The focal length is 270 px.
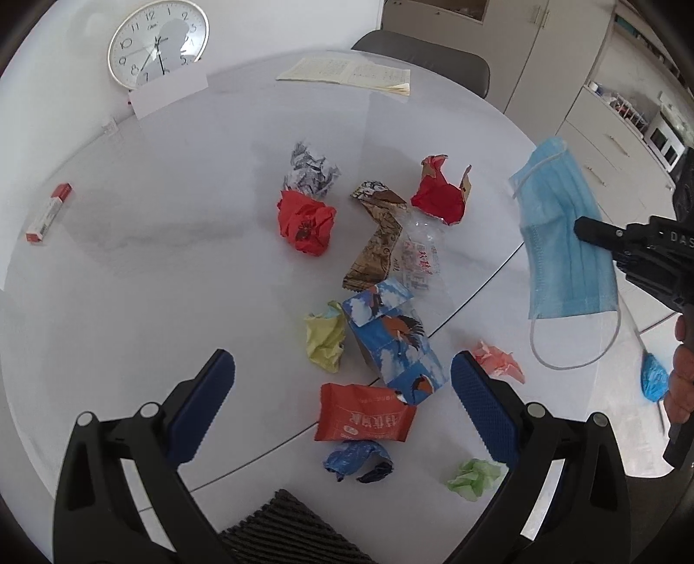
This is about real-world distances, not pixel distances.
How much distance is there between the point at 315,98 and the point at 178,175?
11.57 inches

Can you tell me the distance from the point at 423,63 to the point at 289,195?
0.78 metres

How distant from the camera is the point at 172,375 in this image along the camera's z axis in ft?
0.66

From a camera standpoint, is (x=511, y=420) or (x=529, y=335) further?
(x=529, y=335)

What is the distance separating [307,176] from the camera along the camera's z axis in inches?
9.95

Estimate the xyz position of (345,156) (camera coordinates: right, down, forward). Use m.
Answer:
(0.004, -0.172, 0.339)

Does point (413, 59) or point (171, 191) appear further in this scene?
point (413, 59)

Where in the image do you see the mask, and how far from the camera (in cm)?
(563, 234), 15.5 cm

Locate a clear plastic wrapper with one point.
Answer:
(418, 252)

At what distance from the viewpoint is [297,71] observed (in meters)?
0.49

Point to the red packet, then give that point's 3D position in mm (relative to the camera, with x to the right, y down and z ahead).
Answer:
(361, 417), at (14, 97, 174)

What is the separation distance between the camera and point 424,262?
27.1cm

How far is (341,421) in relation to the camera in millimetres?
173

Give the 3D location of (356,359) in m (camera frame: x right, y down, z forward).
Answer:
(0.012, 0.066, 0.223)

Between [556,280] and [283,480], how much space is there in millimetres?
267

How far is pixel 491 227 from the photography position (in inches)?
11.98

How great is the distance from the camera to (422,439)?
0.19m

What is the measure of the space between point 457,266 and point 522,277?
9.7cm

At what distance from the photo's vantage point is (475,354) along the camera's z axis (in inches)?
8.66

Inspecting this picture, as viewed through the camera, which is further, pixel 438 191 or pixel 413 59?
pixel 413 59
